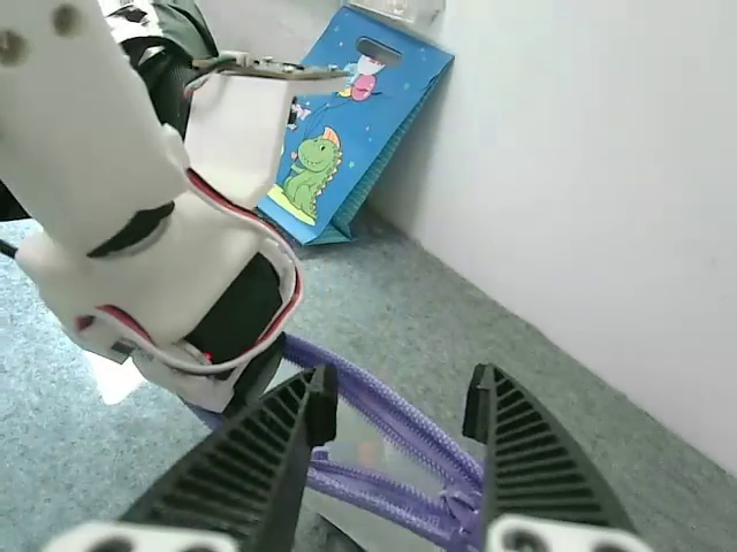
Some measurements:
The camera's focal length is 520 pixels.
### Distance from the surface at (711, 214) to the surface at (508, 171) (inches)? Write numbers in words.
Seven inches

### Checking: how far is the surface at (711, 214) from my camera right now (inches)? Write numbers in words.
Fifteen inches

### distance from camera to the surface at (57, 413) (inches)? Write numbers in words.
Fourteen inches

